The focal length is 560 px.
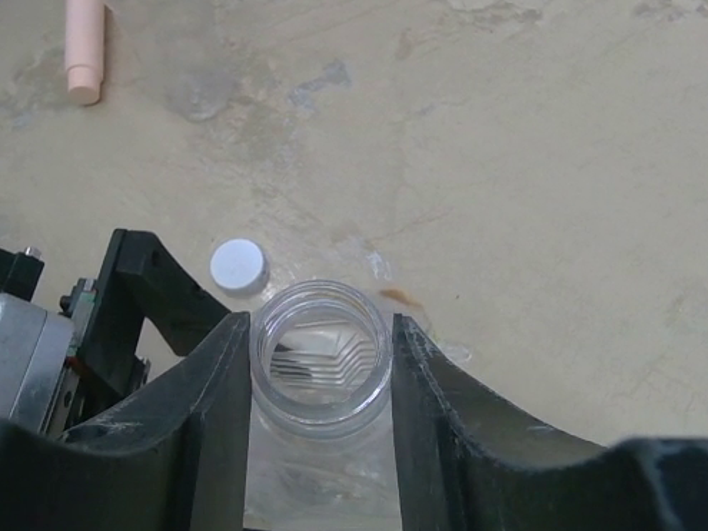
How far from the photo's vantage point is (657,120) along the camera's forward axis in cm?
41.8

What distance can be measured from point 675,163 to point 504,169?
0.118 metres

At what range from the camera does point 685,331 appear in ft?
1.172

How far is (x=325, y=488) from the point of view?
1.098 ft

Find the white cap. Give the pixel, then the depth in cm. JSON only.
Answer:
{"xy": [239, 265], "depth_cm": 39.2}

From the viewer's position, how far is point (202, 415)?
81 millimetres

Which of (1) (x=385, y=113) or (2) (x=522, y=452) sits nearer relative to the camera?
(2) (x=522, y=452)

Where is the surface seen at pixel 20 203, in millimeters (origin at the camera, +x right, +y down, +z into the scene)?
(-272, -50, 443)

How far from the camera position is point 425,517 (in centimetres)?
9.1

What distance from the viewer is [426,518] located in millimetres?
89

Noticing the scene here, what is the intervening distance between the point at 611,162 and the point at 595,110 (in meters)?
0.046

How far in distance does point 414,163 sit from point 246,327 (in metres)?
0.312

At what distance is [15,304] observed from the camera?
0.156 metres

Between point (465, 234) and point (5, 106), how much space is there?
0.419 metres

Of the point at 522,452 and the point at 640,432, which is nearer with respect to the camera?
the point at 522,452

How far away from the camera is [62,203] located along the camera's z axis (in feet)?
1.441

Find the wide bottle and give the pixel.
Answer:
[321, 414]

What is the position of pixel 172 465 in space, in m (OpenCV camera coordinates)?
(-0.021, 0.023, 0.064)

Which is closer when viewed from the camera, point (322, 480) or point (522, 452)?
point (522, 452)
